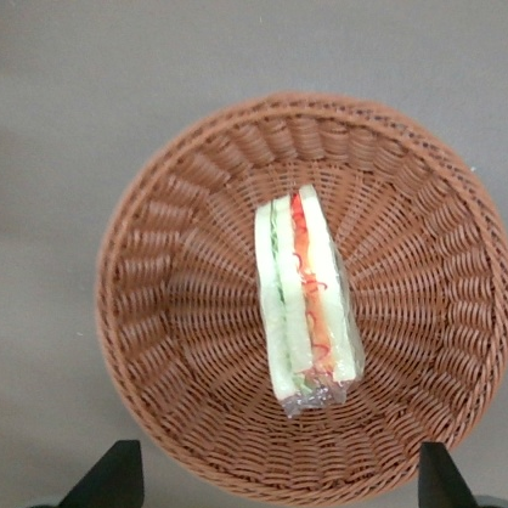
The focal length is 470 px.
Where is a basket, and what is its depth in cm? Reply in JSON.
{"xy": [169, 242], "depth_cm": 35.7}
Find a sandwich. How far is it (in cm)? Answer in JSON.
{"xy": [305, 299], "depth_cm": 28.0}
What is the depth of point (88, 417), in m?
0.401
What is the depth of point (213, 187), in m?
0.351
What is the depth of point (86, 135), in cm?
36.3
